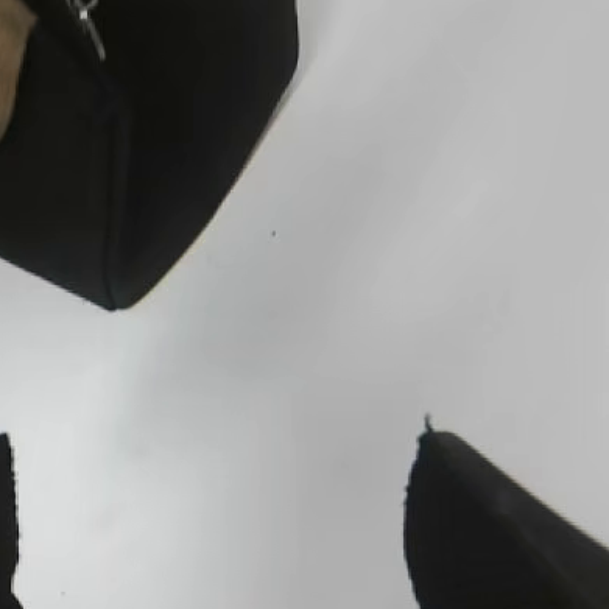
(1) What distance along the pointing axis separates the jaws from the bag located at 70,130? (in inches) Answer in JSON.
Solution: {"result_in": 5.8}
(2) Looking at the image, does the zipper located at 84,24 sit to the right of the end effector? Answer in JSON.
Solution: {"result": false}
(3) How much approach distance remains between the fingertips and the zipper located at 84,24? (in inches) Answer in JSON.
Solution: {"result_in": 5.3}
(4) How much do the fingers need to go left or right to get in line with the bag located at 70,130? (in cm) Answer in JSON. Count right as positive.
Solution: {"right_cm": -4.2}
